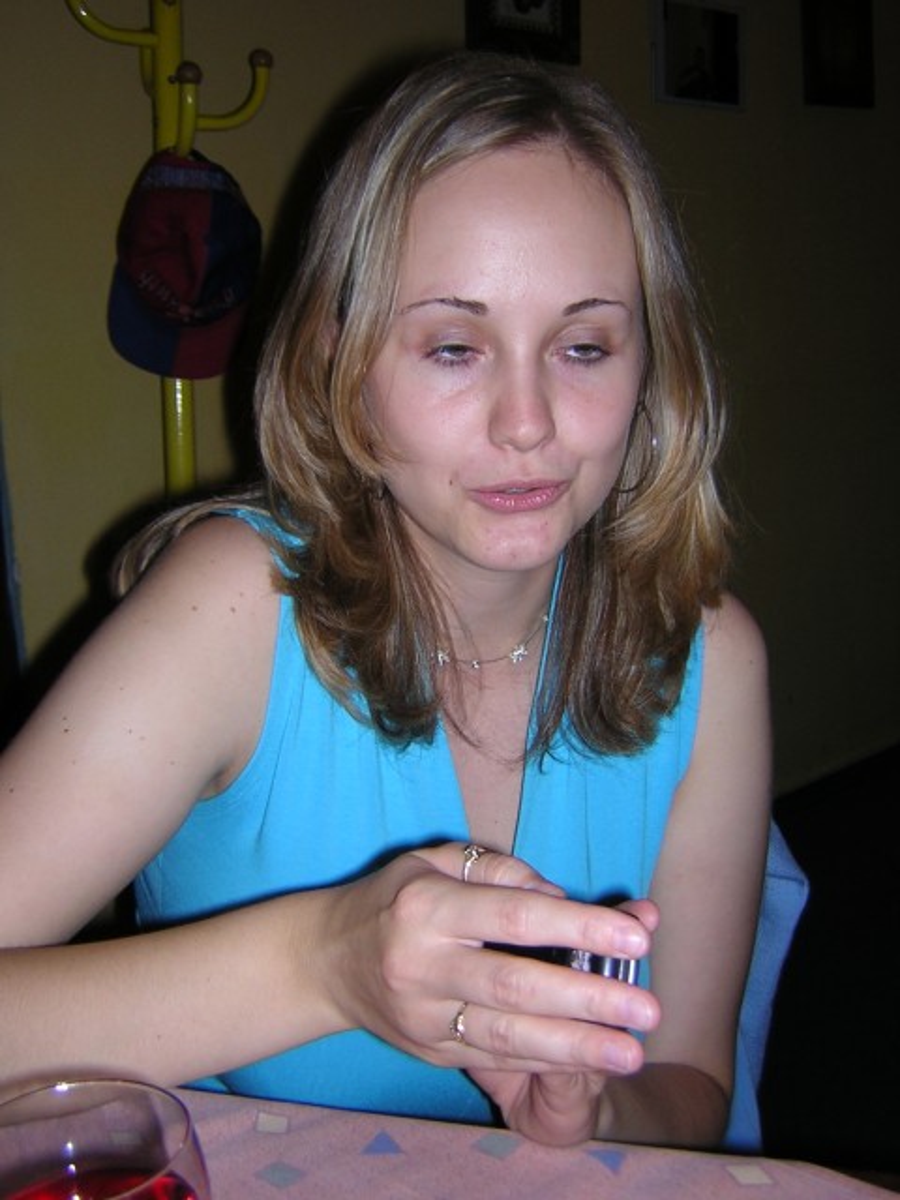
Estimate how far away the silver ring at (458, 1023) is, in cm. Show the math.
Endpoints: (462, 1003), (460, 1043)
Physical size ≈ 1.5 cm
Size in pixels = √((462 - 460)² + (1043 - 1003)²) = 40 px
Focal length ≈ 1380 px
Depth = focal length × physical size / size in pixels = 1380 × 1.5 / 40 = 51.8 cm
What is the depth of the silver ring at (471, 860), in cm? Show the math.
Endpoints: (481, 846), (462, 880)
Physical size ≈ 1.5 cm
Size in pixels = √((481 - 462)² + (880 - 846)²) = 39 px
Depth = focal length × physical size / size in pixels = 1380 × 1.5 / 39 = 53.1 cm
